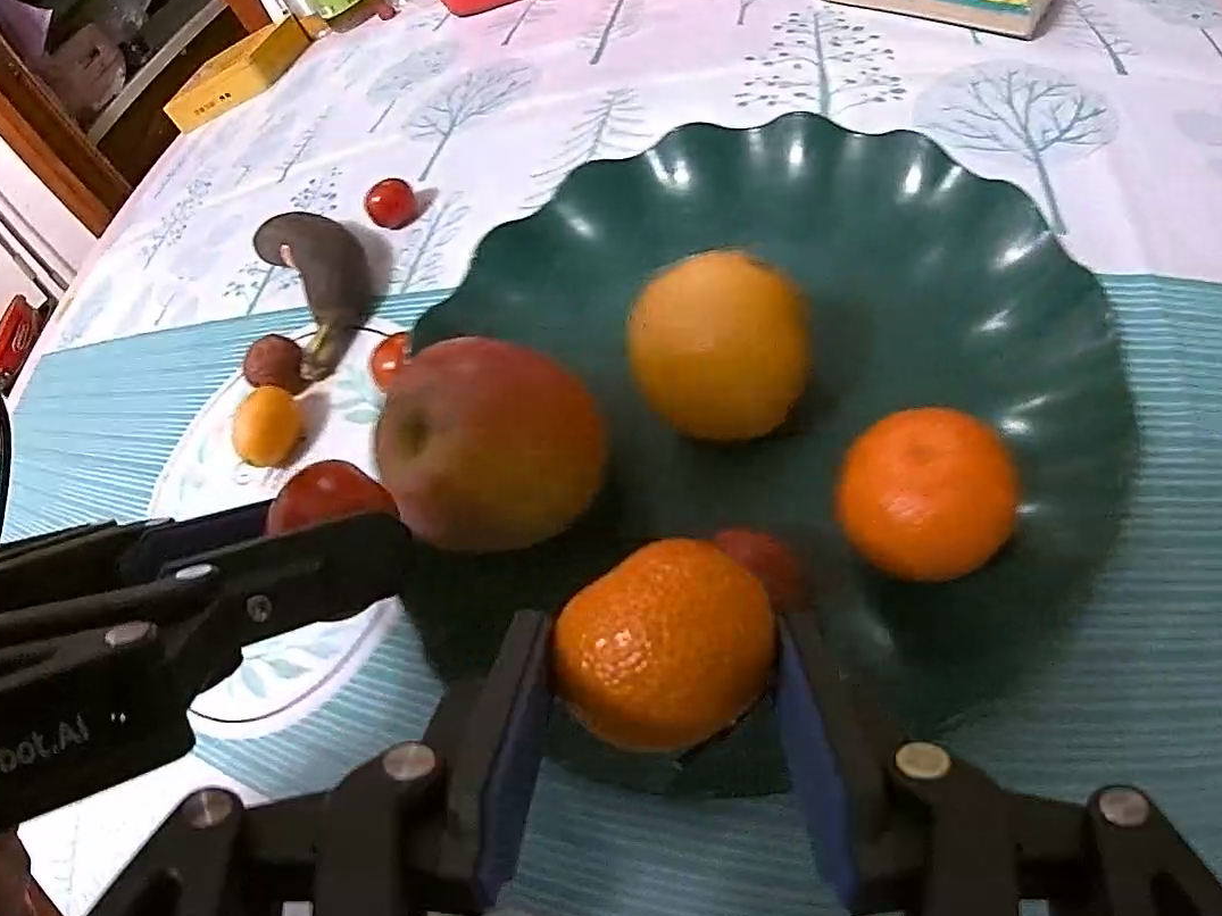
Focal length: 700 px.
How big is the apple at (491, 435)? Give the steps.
Physical size ≈ 5.9 cm
Edges: (491, 339), (491, 550)
Size in pixels = 550 - 339 = 211 px
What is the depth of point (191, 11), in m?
1.229
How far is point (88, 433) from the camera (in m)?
0.369
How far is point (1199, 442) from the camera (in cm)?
17.1
